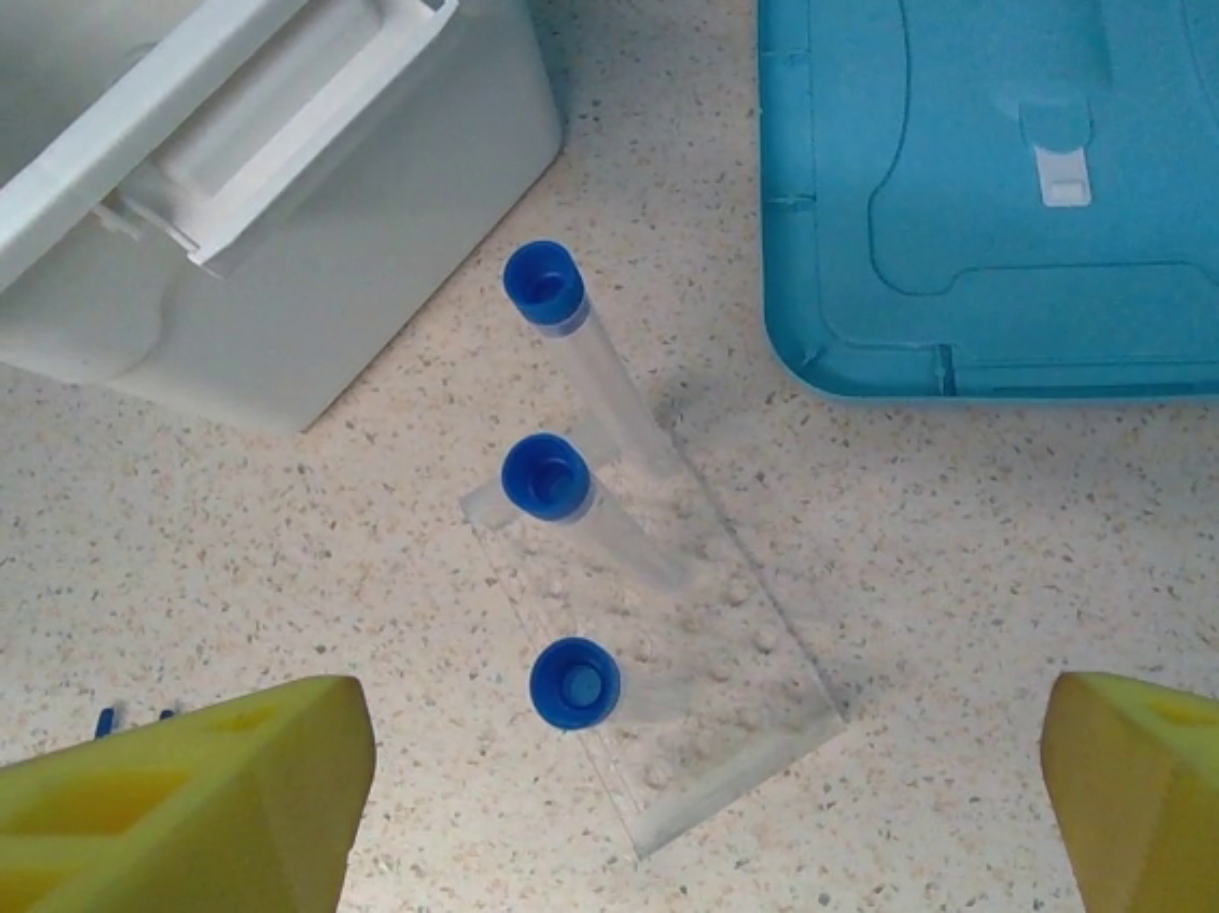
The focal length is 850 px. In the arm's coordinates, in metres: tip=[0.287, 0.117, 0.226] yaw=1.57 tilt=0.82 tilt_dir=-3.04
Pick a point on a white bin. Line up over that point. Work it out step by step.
White bin: pixel (274, 93)
Where the gripper would land: (772, 719)
Gap right in the image ≈ -0.122 m
Gap up in the image ≈ 0.159 m
Image right, in the arm's axes = (cos(yaw), sin(yaw)) = (cos(1.57), sin(1.57)) = (0.001, 1.000)
Image up, in the arm's axes = (-sin(yaw), cos(yaw)) = (-1.000, 0.001)
Move = gap right * image right + gap up * image up = -0.122 * (0.001, 1.000) + 0.159 * (-1.000, 0.001) = (-0.159, -0.122) m
Target = tip + move = (0.287, 0.117) + (-0.159, -0.122) = (0.128, -0.005) m
Distance to move = sqrt((-0.159)^2 + (-0.122)^2) = 0.200 m
Already lined up (within 0.02 m)? 0.200 >= 0.02, so no
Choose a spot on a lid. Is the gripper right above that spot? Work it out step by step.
Lid: pixel (1069, 110)
Where the gripper would land: (772, 719)
Gap right in the image ≈ 0.133 m
Gap up in the image ≈ 0.236 m
Image right, in the arm's axes = (cos(yaw), sin(yaw)) = (cos(1.57), sin(1.57)) = (0.001, 1.000)
Image up, in the arm's axes = (-sin(yaw), cos(yaw)) = (-1.000, 0.001)
Move = gap right * image right + gap up * image up = 0.133 * (0.001, 1.000) + 0.236 * (-1.000, 0.001) = (-0.236, 0.133) m
Target = tip + move = (0.287, 0.117) + (-0.236, 0.133) = (0.051, 0.250) m
Distance to move = sqrt((-0.236)^2 + 0.133^2) = 0.271 m
Lined up (within 0.02 m)? 0.271 >= 0.02, so no
